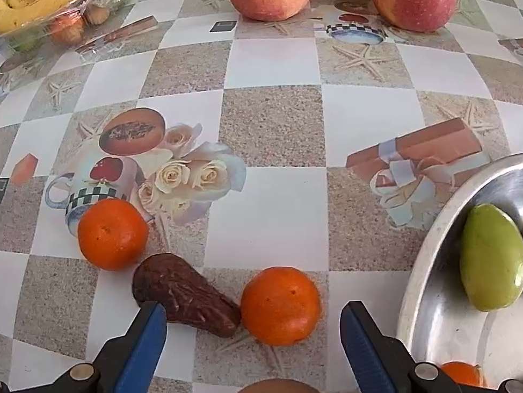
[request] Moving the metal bowl at pixel (x=513, y=344) toward the green pear at pixel (x=492, y=264): up or down, as seen in the picture? Format: JSON
[reply] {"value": "up"}
[request] Is the orange at pixel (x=280, y=302) sitting left or right of the metal bowl at pixel (x=513, y=344) in the photo? Format: JSON
[reply] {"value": "left"}
[request] Is the orange at pixel (x=280, y=302) narrow enough to fit between the fingers when they open to 21 millimeters? Format: JSON
[reply] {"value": false}
